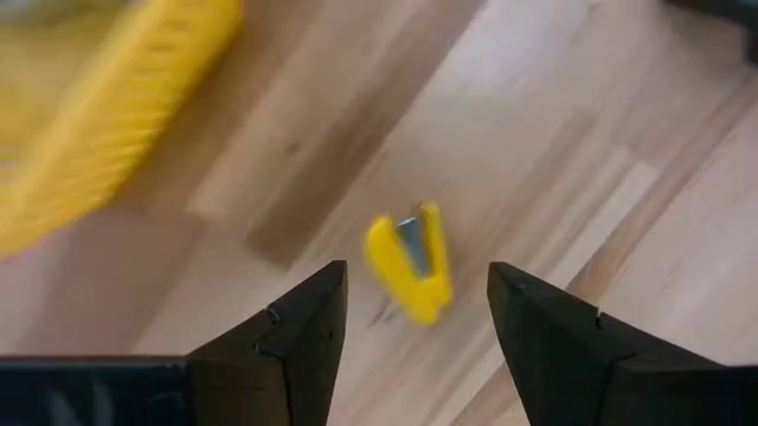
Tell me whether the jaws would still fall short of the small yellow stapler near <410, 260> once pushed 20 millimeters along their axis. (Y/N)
Y

